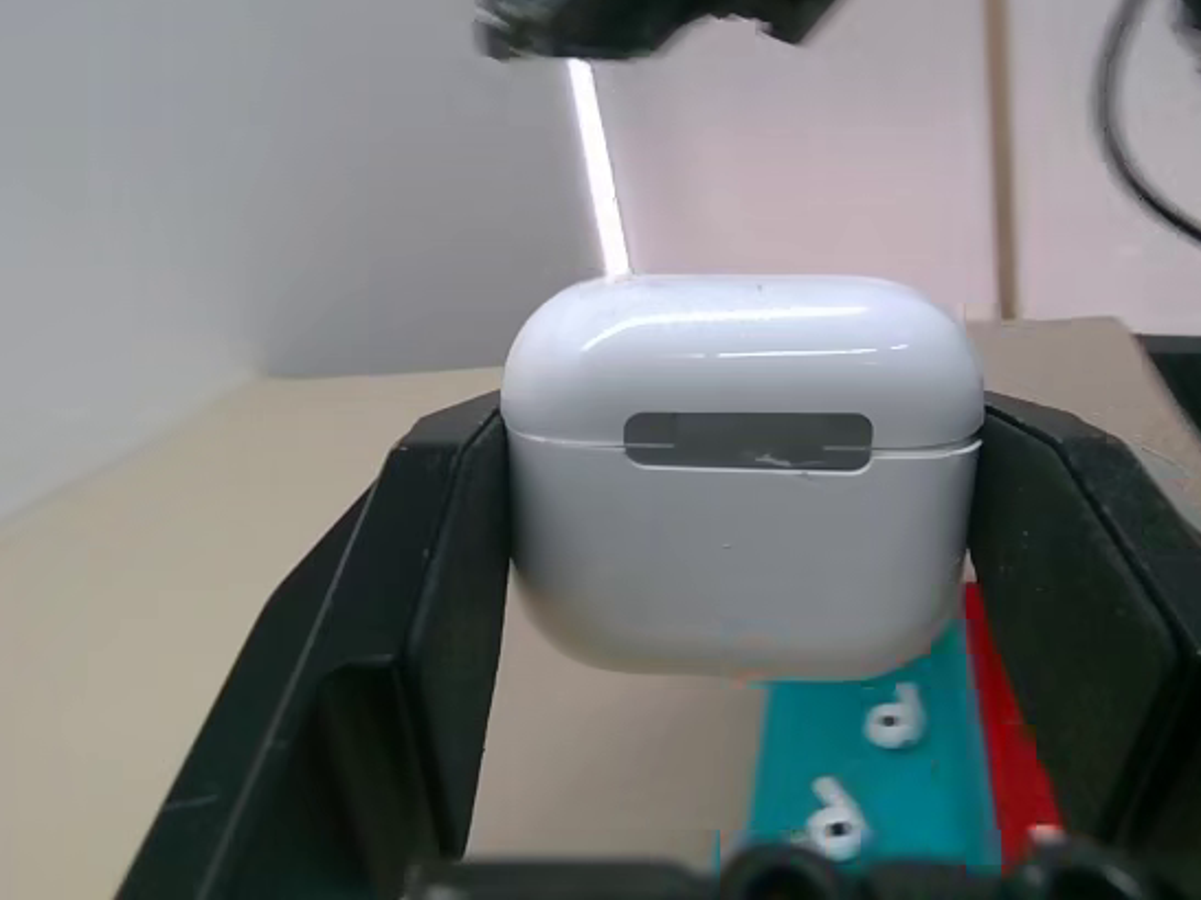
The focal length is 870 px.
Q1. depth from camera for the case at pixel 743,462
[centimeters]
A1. 8.7 centimeters

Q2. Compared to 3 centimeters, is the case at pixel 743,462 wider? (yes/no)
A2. Yes

